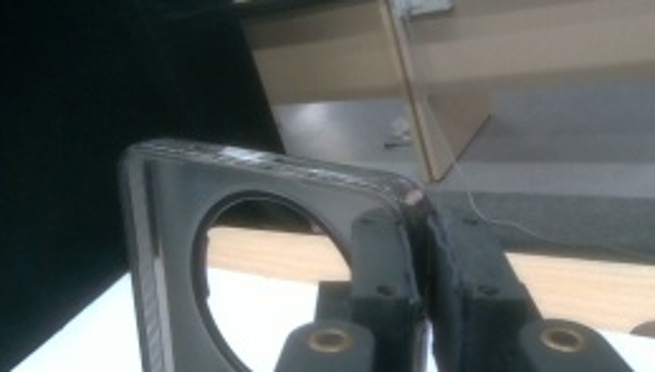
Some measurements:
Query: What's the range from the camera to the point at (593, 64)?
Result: 146.7 cm.
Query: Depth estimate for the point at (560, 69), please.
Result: 152.4 cm.
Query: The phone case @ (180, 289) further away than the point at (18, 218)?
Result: No.
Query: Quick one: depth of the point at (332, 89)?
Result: 199.1 cm.
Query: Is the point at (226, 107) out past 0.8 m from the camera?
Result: Yes.
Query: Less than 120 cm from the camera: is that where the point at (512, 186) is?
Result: No.
